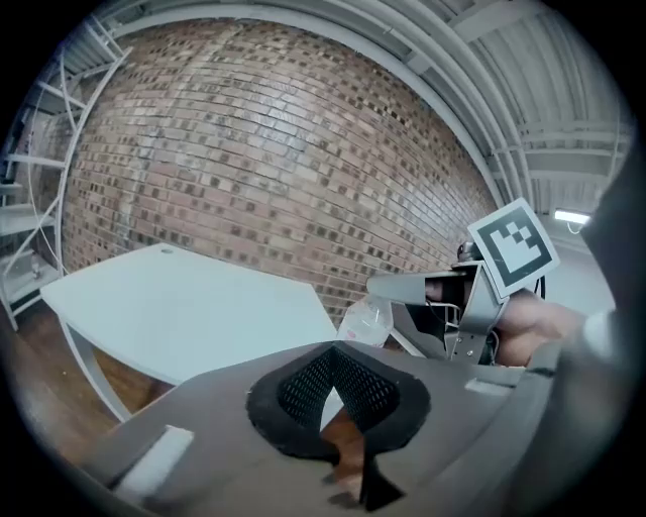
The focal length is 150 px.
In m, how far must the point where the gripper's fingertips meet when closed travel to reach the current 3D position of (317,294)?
0.766

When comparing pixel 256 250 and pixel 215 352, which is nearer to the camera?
pixel 215 352

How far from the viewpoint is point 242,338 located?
0.971 ft

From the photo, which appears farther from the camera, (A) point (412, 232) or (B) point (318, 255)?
(A) point (412, 232)

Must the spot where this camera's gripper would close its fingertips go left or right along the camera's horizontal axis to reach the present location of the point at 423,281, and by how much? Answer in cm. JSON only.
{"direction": "right", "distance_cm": 8.4}

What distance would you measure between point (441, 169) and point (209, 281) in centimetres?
161.0

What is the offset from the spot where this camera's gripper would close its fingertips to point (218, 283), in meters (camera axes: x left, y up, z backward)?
(0.392, -0.029, -0.359)

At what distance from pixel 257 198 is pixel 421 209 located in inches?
40.69

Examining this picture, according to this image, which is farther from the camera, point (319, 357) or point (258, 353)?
point (258, 353)

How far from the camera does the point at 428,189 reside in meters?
0.925

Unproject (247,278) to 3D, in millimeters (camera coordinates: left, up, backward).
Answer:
(338, -78, -605)

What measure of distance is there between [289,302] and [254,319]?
0.582 ft

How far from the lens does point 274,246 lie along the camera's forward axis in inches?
28.44

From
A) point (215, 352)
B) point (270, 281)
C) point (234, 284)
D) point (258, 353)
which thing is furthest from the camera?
point (270, 281)

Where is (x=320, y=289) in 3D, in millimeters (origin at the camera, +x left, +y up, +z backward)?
(37, -167, -856)

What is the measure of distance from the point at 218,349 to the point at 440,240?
4.839 ft

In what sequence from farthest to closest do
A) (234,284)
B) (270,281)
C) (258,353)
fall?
(270,281) > (234,284) > (258,353)

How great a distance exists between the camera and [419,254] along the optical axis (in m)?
1.039

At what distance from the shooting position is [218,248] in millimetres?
640

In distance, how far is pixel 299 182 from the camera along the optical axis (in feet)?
2.234

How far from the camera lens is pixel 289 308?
507mm

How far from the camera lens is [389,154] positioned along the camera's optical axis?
2.545 feet

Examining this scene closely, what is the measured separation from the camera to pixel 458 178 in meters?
1.011

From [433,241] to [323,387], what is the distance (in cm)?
130.9

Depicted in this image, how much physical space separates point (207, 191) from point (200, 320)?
595 millimetres

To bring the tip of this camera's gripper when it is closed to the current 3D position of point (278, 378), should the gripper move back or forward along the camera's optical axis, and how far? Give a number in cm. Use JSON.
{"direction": "back", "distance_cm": 4.9}

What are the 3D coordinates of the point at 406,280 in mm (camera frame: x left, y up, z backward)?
(-79, -20, -142)
